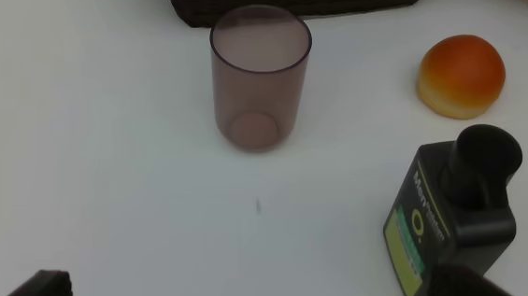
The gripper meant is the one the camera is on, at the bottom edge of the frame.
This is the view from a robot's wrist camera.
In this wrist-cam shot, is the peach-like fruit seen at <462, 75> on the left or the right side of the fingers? right
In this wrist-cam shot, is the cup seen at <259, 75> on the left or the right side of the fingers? right
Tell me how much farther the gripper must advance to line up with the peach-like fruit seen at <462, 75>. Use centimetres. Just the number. 31.3
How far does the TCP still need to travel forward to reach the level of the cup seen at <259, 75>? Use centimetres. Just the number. 24.0
